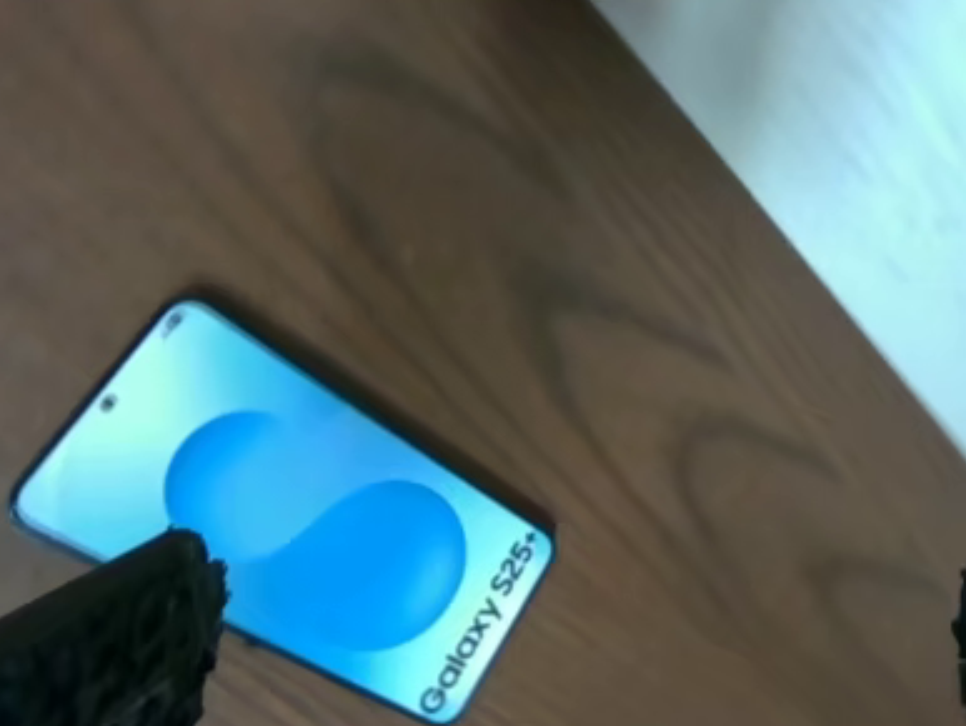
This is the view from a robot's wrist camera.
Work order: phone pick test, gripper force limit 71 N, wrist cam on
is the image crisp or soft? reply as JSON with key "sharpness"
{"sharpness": "soft"}
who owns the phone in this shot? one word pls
Unknown
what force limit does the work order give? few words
71 N
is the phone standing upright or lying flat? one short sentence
The phone is lying flat.
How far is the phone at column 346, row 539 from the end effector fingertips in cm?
18.3cm
